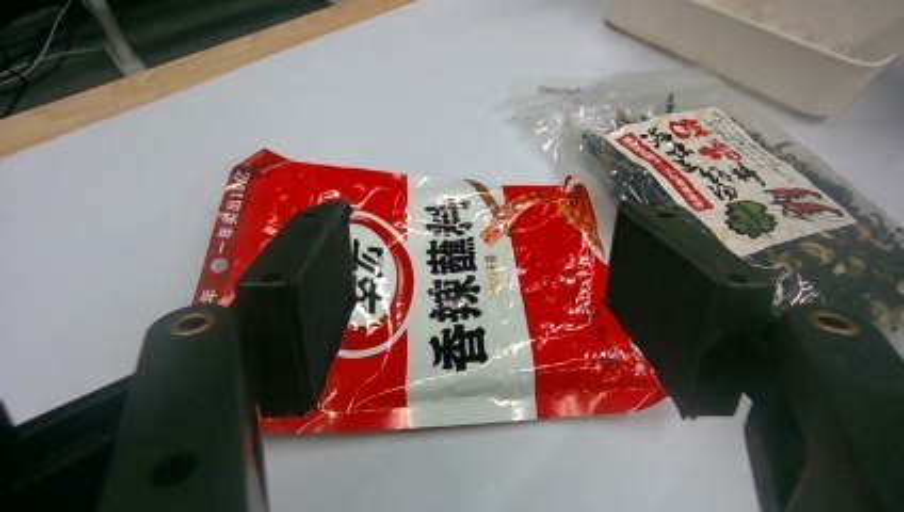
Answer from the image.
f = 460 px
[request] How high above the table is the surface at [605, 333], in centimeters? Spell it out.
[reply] two centimetres
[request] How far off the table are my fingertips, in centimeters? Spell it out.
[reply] thirteen centimetres
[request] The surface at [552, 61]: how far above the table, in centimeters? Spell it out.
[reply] zero centimetres
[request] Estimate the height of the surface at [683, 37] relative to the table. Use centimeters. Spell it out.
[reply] two centimetres
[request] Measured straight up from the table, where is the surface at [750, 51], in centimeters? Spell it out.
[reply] three centimetres
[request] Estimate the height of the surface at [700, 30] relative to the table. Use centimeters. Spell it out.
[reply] three centimetres
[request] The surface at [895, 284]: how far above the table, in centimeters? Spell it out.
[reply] two centimetres
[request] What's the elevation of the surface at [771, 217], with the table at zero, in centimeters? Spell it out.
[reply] three centimetres
